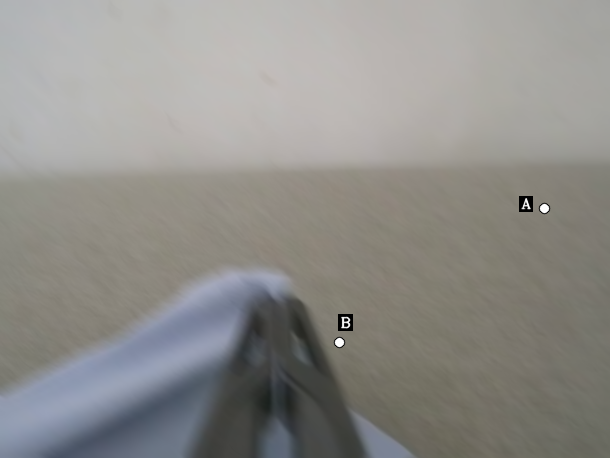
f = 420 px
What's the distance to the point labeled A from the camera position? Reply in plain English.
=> Depth: 32.7cm.
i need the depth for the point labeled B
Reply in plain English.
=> 23.3cm.
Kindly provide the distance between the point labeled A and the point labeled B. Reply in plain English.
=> They're about 20.3cm apart.
